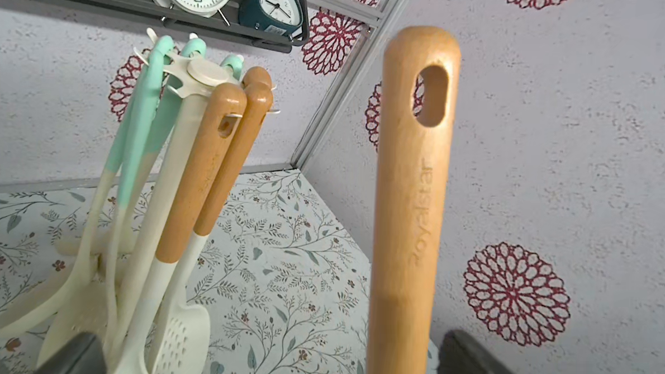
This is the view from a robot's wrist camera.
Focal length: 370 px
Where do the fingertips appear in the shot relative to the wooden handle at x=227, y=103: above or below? below
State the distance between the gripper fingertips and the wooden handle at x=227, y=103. 14.1 cm
